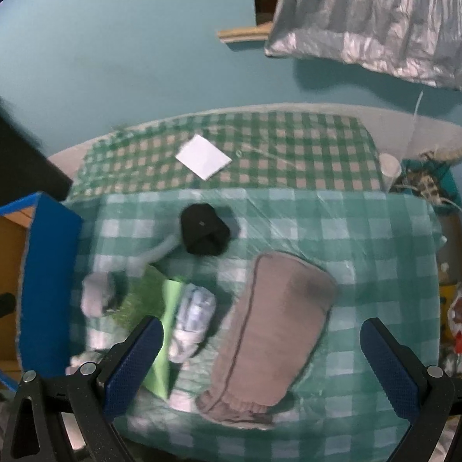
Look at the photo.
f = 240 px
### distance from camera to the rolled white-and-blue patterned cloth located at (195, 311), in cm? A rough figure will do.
Around 24 centimeters.

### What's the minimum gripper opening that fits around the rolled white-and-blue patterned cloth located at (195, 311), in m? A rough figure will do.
roughly 0.04 meters

